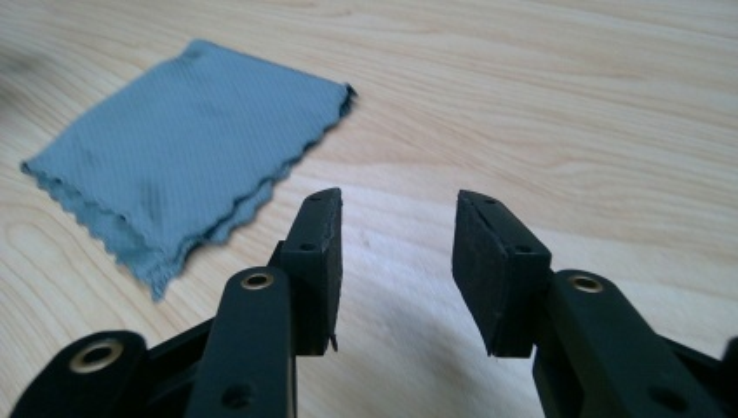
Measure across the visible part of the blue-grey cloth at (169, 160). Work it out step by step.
Physical size ≈ 13.0 cm
Edge pixels: (91, 230), (277, 66)
Size in the image = √((277 - 91)² + (230 - 66)²) = 248 px
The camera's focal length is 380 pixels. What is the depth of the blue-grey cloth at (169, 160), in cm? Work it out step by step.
Distance from the camera = focal length · physical size / size in the image = 380 · 13.0 / 248 = 19.9 cm
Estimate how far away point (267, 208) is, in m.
0.17
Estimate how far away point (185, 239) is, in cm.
15.8
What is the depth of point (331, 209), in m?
0.09
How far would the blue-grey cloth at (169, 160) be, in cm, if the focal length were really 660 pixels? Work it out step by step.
Distance from the camera = focal length · physical size / size in the image = 660 · 13.0 / 248 = 34.6 cm
